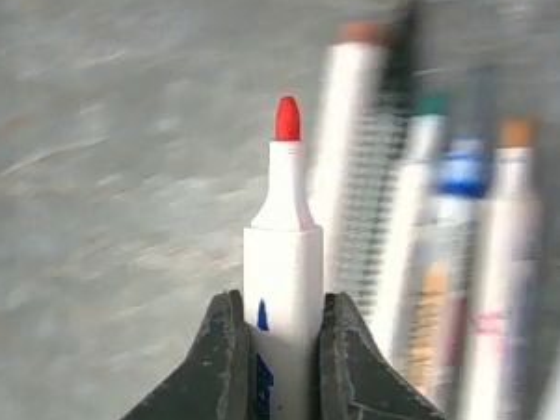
So how far is the surface at column 118, row 296 from the surface at column 356, row 28 in inches? Answer in a sentence.
The surface at column 118, row 296 and the surface at column 356, row 28 sit about 4.3 in from each other.
In this picture, how far from the camera is the surface at column 322, row 142 in inches? Answer in a sentence.
From the viewpoint of this photo, the surface at column 322, row 142 is 8.8 in away.
Could you check if the surface at column 118, row 296 is closer to the camera than 4 in? Answer yes or no.
No.
what depth is the surface at column 356, row 28 at
I need it in inches. Answer in a sentence.
Looking through the camera, the surface at column 356, row 28 is about 8.8 in away.
If I'm looking through this camera, how far away is the surface at column 134, row 105 in inches? Answer in a sentence.
The camera is separated from the surface at column 134, row 105 by 9.7 in.
